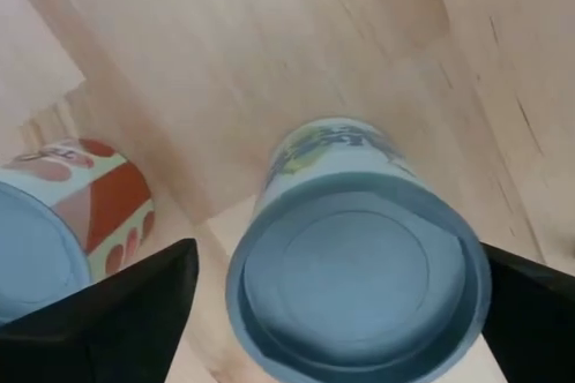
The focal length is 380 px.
Input: Which would survive longer if the image were gradually cropped from the right: the blue-topped can seen at x=356, y=282 or the red-and-white tomato can seen at x=28, y=237?
A: the blue-topped can
B: the red-and-white tomato can
Output: B
Input: A guess about which side of the blue-topped can seen at x=356, y=282 the red-and-white tomato can seen at x=28, y=237 is on turned out incorrect. Which side was guessed, right or left?
A: left
B: right
Output: B
